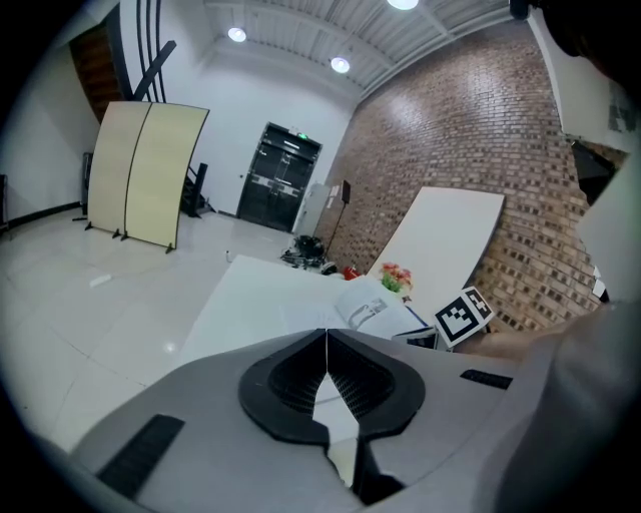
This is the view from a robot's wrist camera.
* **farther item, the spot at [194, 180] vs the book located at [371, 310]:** spot at [194, 180]
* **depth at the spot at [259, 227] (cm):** 448
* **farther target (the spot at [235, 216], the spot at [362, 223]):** spot at [235, 216]
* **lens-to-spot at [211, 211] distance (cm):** 404
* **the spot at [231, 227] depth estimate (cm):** 344
